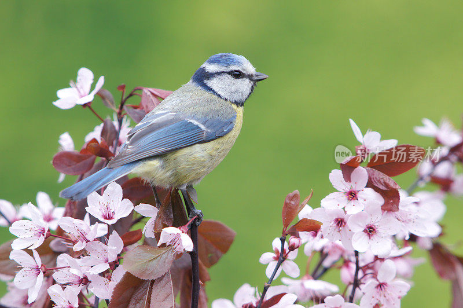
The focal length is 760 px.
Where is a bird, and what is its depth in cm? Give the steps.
Position in the image: (183, 131)
Opposite edges: (72, 199), (259, 72)
Apparent span = sqrt((259 - 72)^2 + (199 - 72)^2) = 226 px
Physical span ≈ 10.8 cm
Distance from the camera = focal length * physical span / apparent span = 760 * 10.8 / 226 = 36.3 cm
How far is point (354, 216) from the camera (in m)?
0.284
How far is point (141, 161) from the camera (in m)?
0.343
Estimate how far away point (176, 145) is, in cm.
35.5
